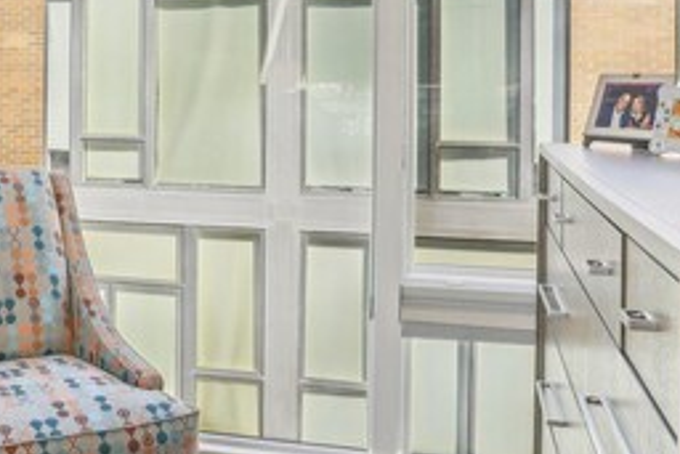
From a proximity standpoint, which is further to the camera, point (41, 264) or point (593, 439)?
point (41, 264)

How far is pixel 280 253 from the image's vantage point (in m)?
2.90

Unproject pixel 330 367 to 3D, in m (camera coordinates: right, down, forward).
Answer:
(-0.05, 0.44, 2.93)

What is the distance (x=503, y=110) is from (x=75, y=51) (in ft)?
4.66

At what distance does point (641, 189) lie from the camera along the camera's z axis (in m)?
1.38

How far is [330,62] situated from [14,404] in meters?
1.40

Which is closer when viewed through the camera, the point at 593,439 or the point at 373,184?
the point at 593,439

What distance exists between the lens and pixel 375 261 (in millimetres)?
2721

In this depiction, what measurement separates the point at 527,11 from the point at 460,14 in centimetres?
19

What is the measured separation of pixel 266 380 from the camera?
296 cm

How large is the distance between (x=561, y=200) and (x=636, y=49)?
95 centimetres

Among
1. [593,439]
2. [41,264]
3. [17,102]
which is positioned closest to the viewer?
[593,439]

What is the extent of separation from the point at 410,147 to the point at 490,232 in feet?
1.13

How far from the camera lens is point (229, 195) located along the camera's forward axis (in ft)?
9.46

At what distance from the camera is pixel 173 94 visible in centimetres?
287

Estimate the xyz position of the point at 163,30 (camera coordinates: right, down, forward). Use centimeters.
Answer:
(-59, -66, 284)

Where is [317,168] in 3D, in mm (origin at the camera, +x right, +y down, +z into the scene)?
(-80, -192, 2834)

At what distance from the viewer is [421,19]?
2.67 m

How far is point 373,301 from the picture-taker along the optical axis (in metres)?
2.76

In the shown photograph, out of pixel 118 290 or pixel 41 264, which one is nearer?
pixel 41 264

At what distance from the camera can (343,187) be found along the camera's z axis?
283 centimetres

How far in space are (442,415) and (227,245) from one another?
85 cm

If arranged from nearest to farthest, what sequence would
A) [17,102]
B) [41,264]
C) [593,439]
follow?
1. [593,439]
2. [41,264]
3. [17,102]
